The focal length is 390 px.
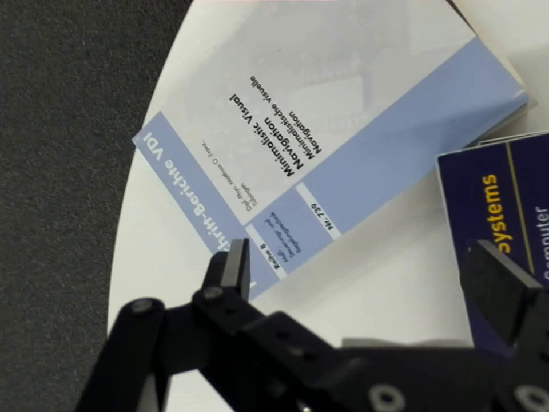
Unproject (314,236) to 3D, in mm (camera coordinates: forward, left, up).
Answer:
(249, -25, -19)

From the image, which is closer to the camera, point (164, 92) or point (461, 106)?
point (461, 106)

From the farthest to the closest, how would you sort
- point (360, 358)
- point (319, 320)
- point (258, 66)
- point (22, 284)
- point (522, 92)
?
1. point (22, 284)
2. point (319, 320)
3. point (258, 66)
4. point (522, 92)
5. point (360, 358)

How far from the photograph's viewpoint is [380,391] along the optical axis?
7.2cm

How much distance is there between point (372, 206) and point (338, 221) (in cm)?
2.3

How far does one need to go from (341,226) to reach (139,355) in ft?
0.558

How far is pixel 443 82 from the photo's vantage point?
0.214m

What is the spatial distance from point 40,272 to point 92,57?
800mm

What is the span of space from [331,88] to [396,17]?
0.169ft

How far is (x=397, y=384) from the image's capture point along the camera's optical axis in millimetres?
74

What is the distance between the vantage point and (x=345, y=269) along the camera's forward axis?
276mm

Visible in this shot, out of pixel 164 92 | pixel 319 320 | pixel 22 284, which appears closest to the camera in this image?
pixel 319 320

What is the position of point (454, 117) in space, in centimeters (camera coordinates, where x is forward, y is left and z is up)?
(21.4, -9.9, 4.8)

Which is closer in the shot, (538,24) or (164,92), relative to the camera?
(538,24)

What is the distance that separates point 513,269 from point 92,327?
151.6cm

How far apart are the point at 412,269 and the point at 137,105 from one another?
115.6cm

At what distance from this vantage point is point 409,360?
8.6cm

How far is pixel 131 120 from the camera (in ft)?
4.078

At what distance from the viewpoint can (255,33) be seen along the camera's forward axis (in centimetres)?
25.0

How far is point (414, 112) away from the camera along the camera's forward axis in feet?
0.724

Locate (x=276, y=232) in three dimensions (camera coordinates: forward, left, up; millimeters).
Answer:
(258, -1, -18)

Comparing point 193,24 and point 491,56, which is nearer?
point 491,56

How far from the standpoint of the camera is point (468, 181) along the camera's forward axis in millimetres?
197
